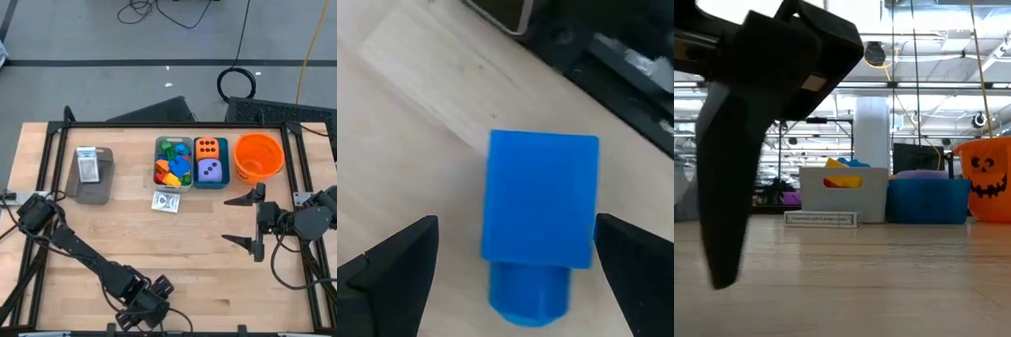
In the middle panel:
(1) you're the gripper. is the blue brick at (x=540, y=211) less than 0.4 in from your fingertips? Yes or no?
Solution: no
